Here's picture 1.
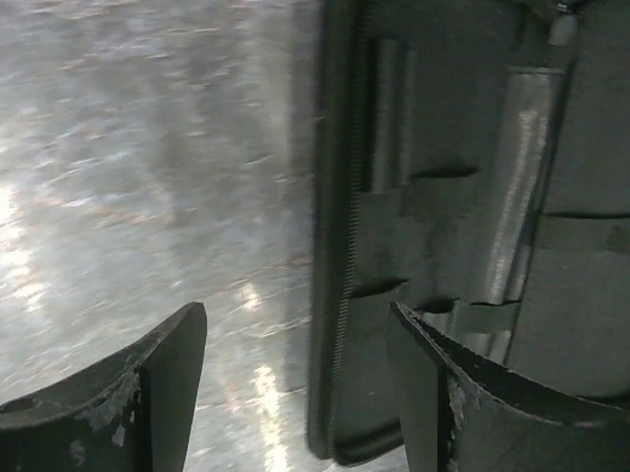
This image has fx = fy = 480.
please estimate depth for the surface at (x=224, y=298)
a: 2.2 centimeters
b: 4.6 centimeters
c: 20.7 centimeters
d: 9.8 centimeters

c

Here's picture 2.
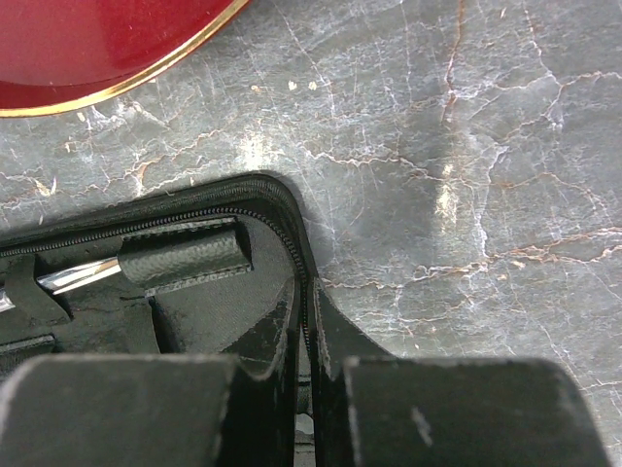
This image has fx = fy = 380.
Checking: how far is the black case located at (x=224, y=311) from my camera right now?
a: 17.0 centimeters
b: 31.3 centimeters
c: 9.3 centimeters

a

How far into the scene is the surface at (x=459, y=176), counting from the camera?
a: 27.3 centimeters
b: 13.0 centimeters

b

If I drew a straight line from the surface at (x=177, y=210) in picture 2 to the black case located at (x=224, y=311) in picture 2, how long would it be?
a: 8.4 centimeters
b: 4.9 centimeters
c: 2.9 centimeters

b

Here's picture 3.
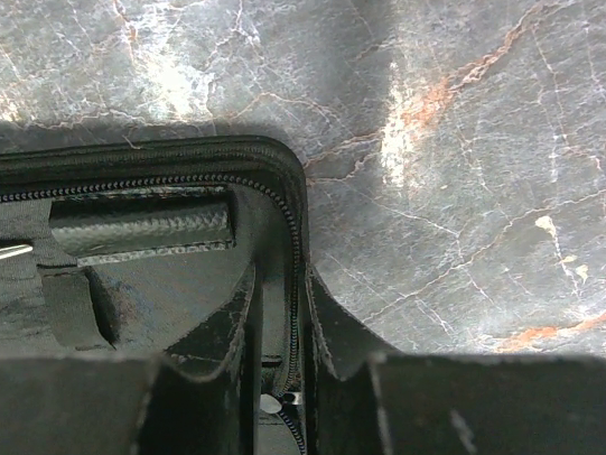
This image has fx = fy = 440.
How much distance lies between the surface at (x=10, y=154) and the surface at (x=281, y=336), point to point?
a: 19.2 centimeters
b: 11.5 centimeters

b

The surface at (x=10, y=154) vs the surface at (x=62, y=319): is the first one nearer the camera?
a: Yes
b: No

a

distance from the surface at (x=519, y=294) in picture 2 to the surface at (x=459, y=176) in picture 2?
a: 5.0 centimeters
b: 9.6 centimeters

a

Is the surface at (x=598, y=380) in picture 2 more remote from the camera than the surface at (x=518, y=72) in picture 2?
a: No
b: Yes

b

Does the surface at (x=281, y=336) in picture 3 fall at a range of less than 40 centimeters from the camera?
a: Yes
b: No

a

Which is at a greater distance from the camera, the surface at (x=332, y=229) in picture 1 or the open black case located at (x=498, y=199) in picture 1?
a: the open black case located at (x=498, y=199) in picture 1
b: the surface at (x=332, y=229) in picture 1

a

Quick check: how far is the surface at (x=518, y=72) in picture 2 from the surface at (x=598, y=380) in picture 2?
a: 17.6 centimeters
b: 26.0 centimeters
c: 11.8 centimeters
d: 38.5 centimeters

c

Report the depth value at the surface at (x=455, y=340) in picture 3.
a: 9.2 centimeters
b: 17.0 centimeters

b

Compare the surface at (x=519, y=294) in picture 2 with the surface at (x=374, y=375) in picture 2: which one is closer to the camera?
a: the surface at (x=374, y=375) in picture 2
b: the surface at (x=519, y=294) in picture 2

a

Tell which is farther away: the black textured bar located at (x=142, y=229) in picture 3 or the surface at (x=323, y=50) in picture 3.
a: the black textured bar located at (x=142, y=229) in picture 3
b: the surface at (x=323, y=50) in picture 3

a

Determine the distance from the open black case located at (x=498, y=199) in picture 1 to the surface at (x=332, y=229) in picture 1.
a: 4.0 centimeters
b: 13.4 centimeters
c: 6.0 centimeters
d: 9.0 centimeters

d

